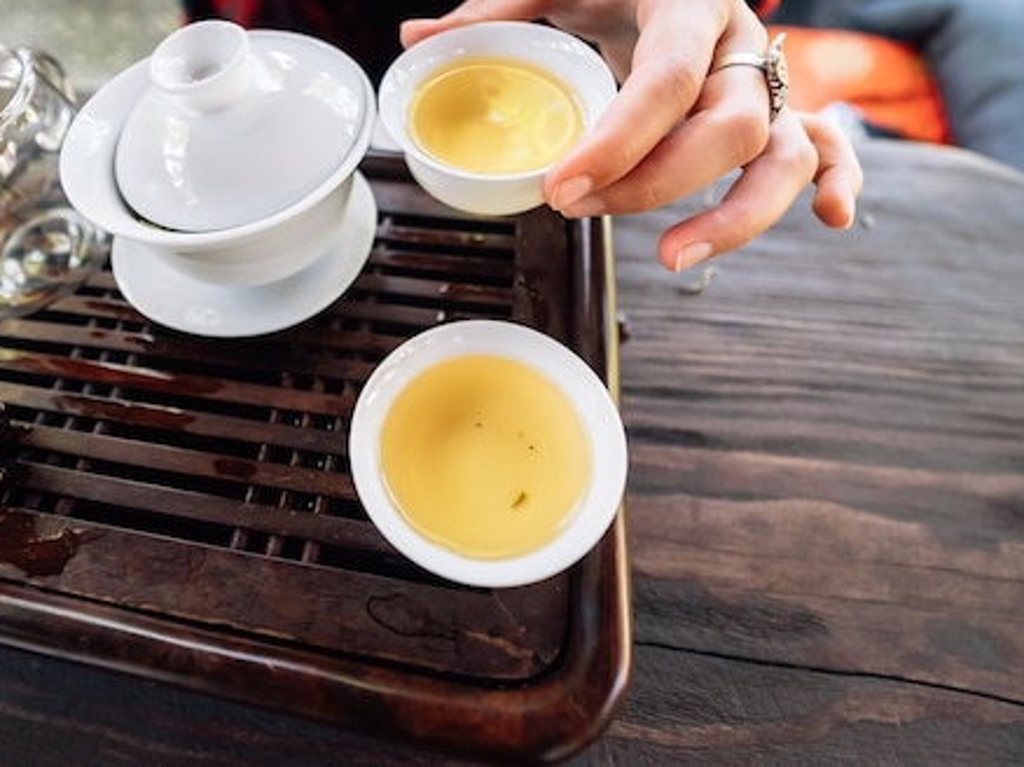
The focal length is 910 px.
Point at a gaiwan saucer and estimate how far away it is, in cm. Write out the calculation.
Pixel: (246, 300)
Edges: (132, 305), (365, 258)
Size in pixels = sqrt((365 - 132)**2 + (305 - 258)**2) = 238 px
Physical size ~ 8.0 cm
Distance from the camera = focal length * physical size / size in pixels = 910 * 8.0 / 238 = 30.6 cm
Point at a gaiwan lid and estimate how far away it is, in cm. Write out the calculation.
Pixel: (239, 127)
Edges: (115, 174), (365, 75)
Size in pixels = sqrt((365 - 115)**2 + (174 - 75)**2) = 269 px
Physical size ~ 7.9 cm
Distance from the camera = focal length * physical size / size in pixels = 910 * 7.9 / 269 = 26.7 cm
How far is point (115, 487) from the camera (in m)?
0.269
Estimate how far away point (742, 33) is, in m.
0.299
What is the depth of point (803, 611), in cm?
28.6
